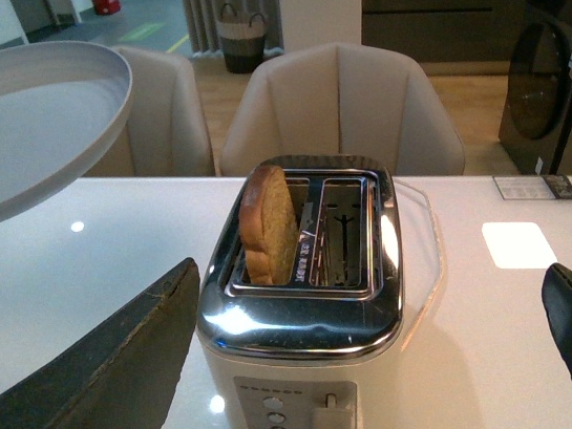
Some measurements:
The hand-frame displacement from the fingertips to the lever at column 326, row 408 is 1.5 cm to the left, 21.3 cm down and 9.6 cm forward.
